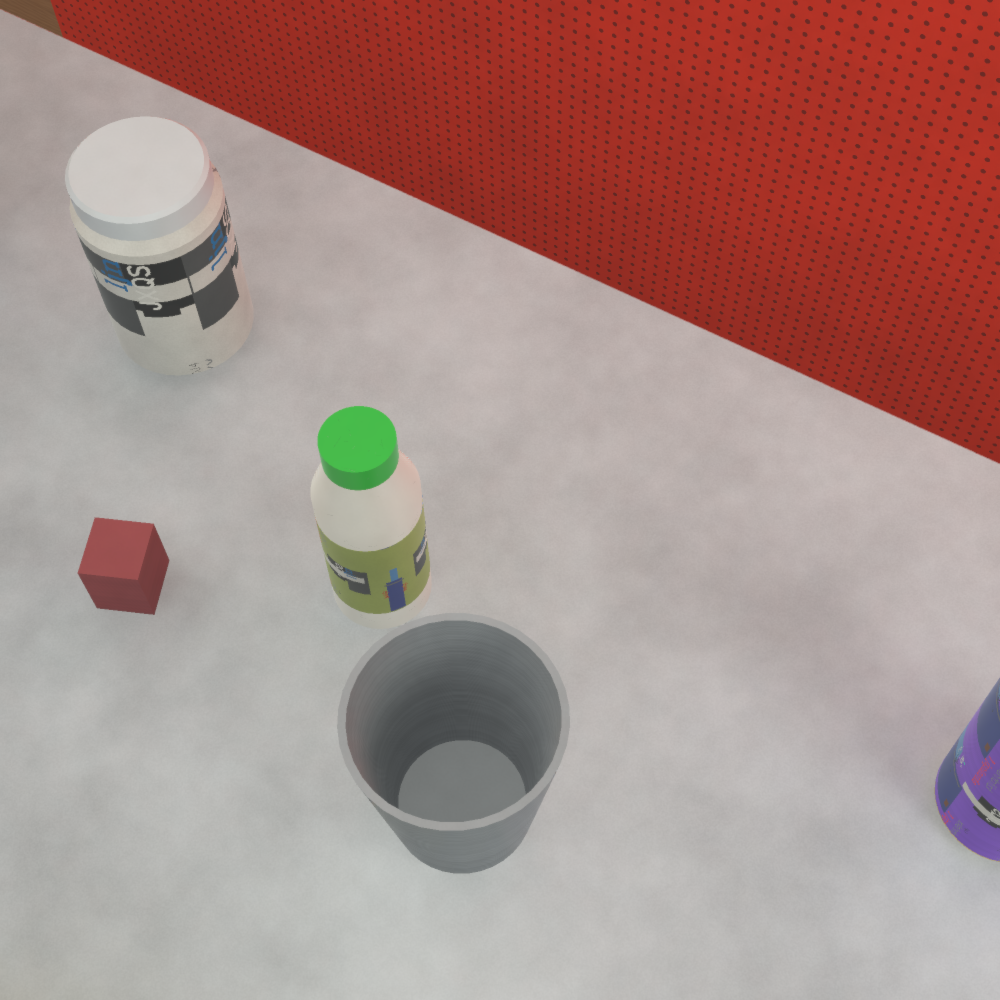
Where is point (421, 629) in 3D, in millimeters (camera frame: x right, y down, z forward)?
(-29, 48, 552)

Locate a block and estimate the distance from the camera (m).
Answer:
(124, 565), 0.632 m

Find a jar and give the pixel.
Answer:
[160, 244]

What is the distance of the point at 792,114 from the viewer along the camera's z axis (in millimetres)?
935

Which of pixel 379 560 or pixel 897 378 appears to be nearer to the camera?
pixel 379 560

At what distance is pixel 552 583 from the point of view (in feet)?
2.174

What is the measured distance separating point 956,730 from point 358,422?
28.3 centimetres

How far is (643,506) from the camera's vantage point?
682 mm

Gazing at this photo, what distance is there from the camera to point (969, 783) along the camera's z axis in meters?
0.564

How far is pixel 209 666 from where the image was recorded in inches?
25.36

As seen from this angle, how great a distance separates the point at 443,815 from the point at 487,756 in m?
0.031

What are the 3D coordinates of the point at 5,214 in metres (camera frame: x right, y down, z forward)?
(-0.259, -0.150, 0.778)

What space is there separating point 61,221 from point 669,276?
50.3 cm

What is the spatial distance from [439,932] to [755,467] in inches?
10.15

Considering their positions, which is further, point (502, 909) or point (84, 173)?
point (84, 173)

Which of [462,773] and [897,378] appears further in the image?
[897,378]

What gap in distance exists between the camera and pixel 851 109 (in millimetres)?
907

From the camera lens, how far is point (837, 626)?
650 millimetres

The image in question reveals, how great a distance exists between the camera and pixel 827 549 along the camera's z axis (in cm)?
67.0
